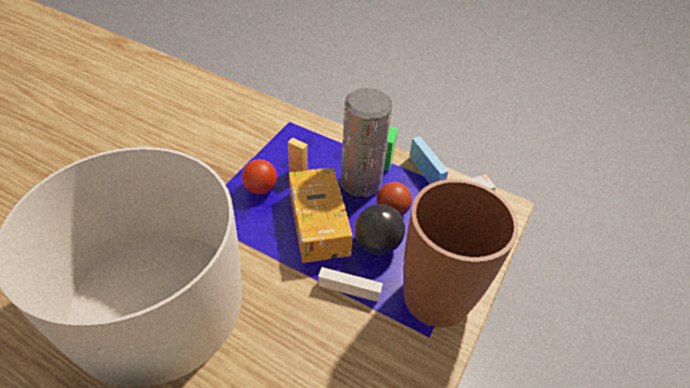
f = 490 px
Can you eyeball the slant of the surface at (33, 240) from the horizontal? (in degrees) 88 degrees
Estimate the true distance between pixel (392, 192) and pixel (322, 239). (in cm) 10.5 cm
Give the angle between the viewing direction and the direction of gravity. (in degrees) 42 degrees
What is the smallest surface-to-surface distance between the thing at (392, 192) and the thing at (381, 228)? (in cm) 0.6 cm
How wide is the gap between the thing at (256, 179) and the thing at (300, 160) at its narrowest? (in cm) 2.5 cm
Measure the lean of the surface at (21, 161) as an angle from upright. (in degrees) 90 degrees
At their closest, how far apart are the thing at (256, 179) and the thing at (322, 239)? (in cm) 1.7 cm
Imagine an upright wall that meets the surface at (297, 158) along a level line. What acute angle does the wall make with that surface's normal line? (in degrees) 90 degrees
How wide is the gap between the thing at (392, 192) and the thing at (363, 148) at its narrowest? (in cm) 1.1 cm
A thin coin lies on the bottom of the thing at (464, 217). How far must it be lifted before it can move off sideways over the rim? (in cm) 13.1 cm
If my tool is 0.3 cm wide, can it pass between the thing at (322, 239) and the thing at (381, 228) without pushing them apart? Yes
